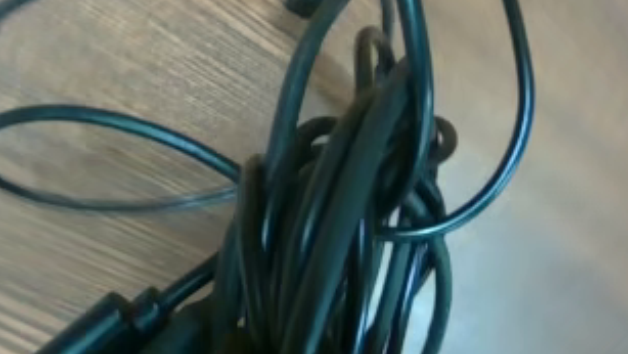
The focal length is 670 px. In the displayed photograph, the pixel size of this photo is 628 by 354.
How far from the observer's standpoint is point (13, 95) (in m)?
0.210

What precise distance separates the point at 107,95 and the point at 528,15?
0.197 m

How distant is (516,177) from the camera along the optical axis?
0.323 m

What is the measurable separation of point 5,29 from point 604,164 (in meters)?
0.292

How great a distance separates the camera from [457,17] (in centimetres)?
29.0

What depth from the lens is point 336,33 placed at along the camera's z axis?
0.264 m

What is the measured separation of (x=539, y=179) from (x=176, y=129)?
18.5cm

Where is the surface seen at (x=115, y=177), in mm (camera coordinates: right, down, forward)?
(-70, 0, 231)

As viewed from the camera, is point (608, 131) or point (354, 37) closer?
point (354, 37)

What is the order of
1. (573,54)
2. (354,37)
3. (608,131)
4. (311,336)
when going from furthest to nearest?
(608,131) → (573,54) → (354,37) → (311,336)

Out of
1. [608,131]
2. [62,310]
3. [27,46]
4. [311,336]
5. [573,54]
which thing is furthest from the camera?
[608,131]

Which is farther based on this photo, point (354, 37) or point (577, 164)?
point (577, 164)

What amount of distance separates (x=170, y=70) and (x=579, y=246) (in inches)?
9.23

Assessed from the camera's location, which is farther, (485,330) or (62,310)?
(485,330)

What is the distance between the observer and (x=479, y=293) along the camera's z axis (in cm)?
32.4

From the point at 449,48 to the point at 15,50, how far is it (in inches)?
6.96

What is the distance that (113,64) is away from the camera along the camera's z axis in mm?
224

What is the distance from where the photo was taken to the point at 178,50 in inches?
9.22

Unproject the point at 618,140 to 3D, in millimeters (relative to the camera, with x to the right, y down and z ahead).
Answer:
(159, -20, 354)

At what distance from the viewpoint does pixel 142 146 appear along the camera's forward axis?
23.4 centimetres

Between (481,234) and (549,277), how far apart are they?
5.4cm

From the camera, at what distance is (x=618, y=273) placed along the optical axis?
0.371m

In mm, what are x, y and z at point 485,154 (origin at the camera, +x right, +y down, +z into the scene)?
(79, -11, 311)
